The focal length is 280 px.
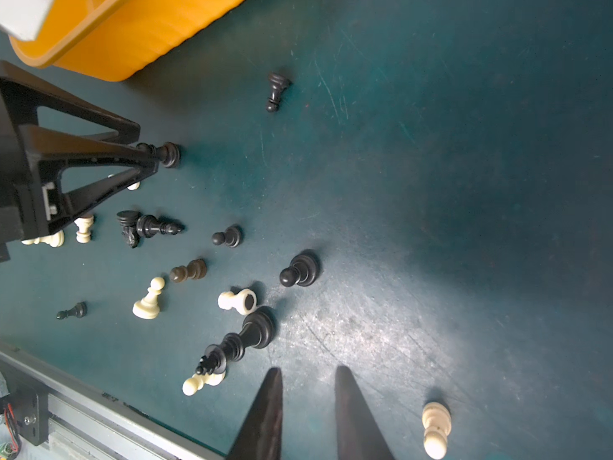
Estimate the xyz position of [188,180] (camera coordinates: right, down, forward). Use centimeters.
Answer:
(-10.4, -4.0, 24.3)

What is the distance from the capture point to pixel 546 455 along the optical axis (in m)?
0.15

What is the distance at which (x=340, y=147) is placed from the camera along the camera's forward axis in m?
0.19

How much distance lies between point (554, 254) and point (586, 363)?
0.173ft

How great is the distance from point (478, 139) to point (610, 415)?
0.14 m

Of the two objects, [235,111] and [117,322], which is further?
[117,322]

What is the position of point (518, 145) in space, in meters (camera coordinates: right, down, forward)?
(0.113, -0.042, 0.152)

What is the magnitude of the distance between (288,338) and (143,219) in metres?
0.16

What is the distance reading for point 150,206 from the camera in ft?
0.86

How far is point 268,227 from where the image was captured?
21.4cm

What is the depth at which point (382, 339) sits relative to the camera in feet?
0.61

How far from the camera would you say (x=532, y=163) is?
0.15m

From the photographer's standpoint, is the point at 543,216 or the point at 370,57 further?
the point at 370,57

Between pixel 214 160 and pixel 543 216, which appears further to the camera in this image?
pixel 214 160

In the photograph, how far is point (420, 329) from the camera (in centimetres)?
17.6

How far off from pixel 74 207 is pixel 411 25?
0.790 feet

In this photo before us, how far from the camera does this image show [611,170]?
13.9 centimetres
